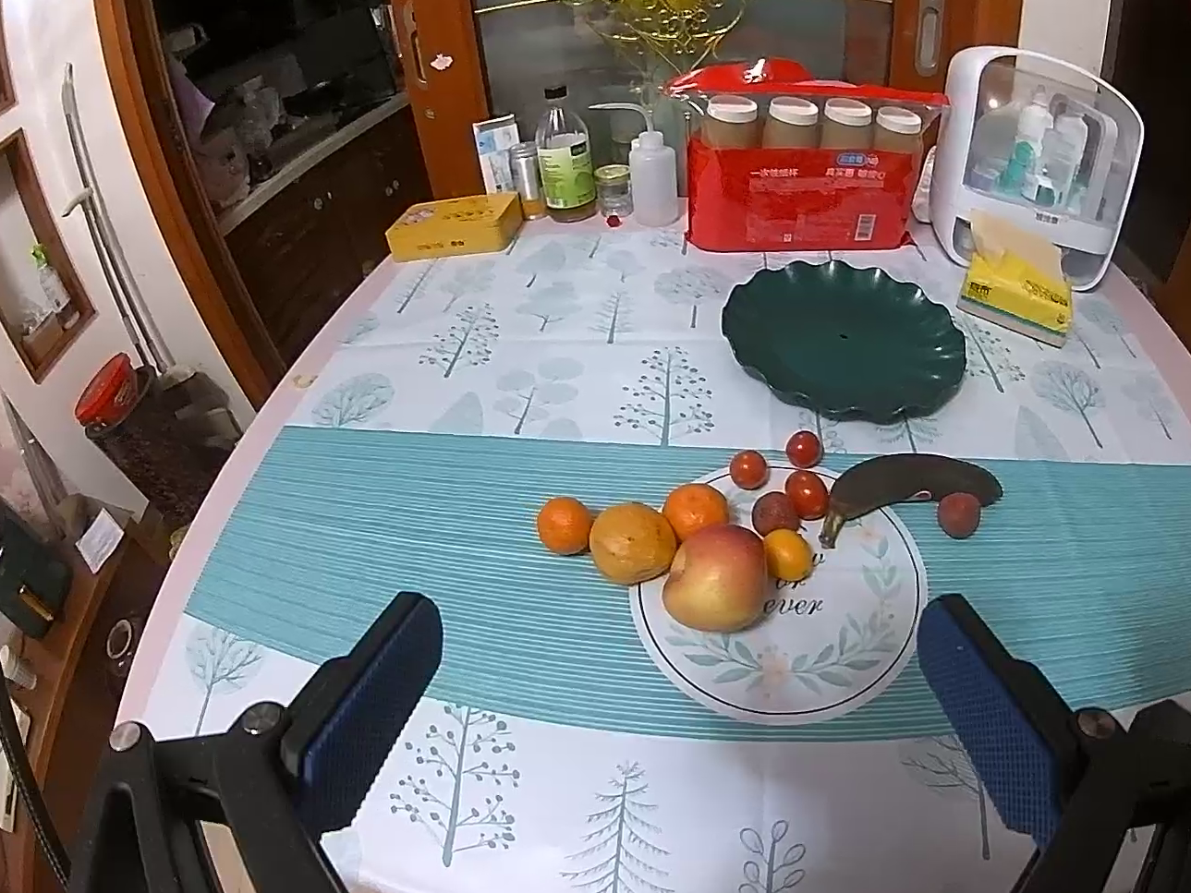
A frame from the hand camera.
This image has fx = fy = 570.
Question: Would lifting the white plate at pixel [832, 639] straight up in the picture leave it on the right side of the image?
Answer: Yes.

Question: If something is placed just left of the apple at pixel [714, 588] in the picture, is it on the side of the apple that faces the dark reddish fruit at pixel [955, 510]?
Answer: No.

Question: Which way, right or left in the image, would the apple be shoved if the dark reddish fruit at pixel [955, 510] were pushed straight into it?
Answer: Left.

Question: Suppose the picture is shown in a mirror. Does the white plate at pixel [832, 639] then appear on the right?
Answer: No.

